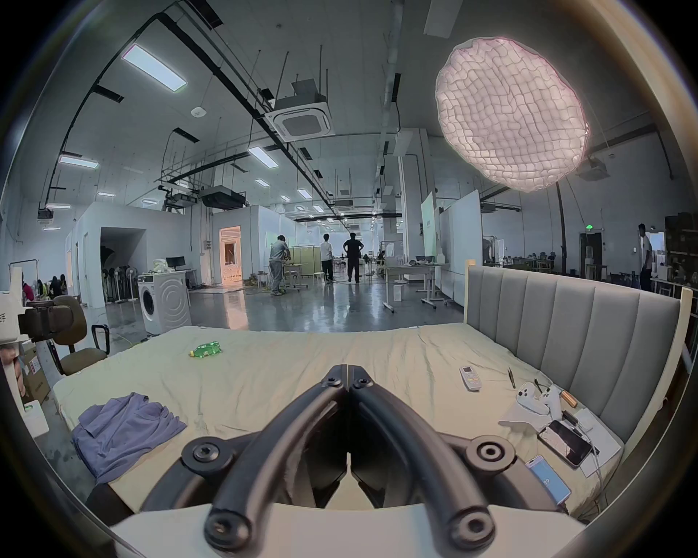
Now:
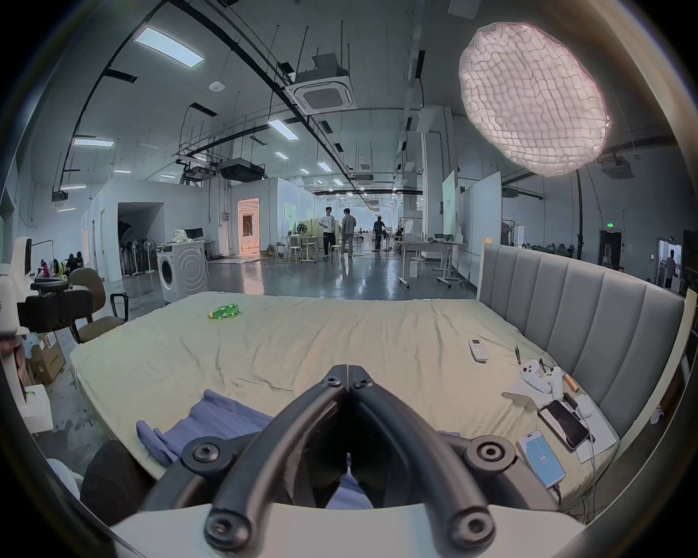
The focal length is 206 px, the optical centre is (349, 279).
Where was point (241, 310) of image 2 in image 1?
[223, 347]
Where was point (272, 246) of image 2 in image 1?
[254, 274]
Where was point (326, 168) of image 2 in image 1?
[306, 195]
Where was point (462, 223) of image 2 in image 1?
[442, 243]
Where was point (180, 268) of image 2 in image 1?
[161, 299]
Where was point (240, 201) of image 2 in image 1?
[222, 229]
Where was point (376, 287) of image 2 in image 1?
[361, 313]
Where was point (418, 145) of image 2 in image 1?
[396, 169]
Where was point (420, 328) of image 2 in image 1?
[408, 360]
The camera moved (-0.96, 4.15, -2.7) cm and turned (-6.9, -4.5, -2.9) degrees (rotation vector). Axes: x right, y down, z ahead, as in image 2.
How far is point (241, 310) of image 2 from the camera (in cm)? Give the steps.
Match in image 1: (223, 347)
Lens distortion: too large to triangulate
Depth ≈ 101.8 cm
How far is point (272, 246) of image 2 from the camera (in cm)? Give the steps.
Match in image 1: (254, 274)
Lens distortion: small
Corrected for the turn = (254, 274) rotated by (6.9, 4.5, 2.9) degrees = (273, 245)
Disparity in x = 273 − 272 = 1 px, too small to triangulate
Depth ≈ 697.2 cm
